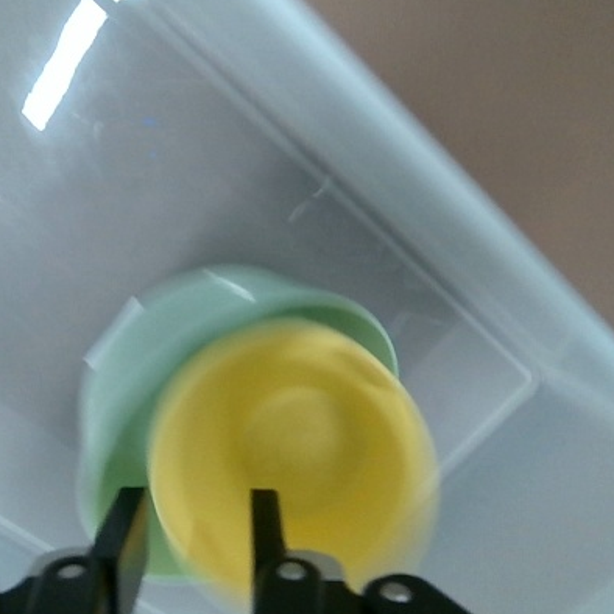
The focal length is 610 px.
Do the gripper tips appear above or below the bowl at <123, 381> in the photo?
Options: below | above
below
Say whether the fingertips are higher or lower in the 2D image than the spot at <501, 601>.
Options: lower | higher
higher
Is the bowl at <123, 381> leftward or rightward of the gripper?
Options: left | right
left
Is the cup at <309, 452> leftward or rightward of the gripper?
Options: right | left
right
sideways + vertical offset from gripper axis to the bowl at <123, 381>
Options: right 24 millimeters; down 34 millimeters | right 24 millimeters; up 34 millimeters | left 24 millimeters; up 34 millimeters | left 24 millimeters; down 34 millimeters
left 24 millimeters; up 34 millimeters
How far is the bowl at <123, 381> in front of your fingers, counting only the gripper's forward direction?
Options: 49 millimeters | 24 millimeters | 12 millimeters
24 millimeters
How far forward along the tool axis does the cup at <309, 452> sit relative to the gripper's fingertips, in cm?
1.8 centimeters
